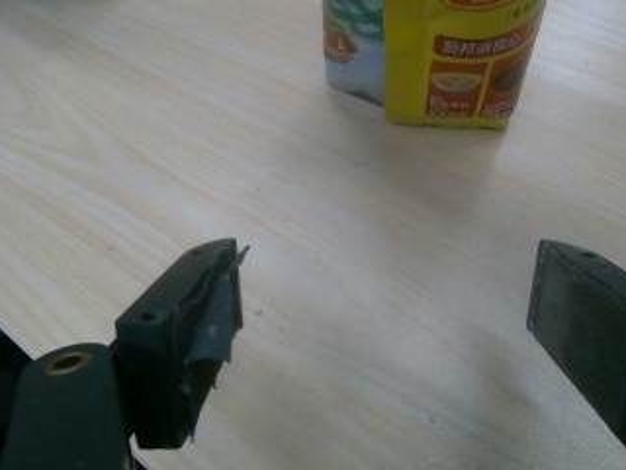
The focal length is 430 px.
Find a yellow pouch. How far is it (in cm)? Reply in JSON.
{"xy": [439, 59], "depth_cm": 12.8}
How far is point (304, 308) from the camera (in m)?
0.129
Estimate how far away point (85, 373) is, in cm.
5.8
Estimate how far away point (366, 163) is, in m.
0.156
